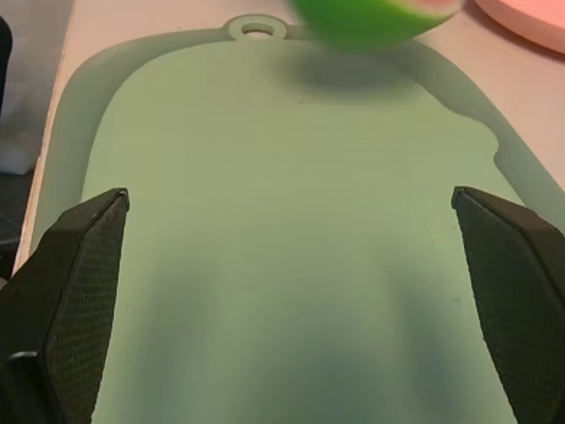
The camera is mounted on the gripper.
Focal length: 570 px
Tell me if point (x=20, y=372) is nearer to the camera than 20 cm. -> yep
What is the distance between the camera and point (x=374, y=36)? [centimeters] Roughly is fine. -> around 24 cm
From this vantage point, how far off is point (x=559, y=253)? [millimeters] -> around 100 mm
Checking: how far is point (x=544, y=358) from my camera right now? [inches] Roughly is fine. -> around 4 in
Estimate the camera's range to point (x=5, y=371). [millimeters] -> around 76 mm
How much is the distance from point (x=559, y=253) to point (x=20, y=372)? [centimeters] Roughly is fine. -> around 9 cm
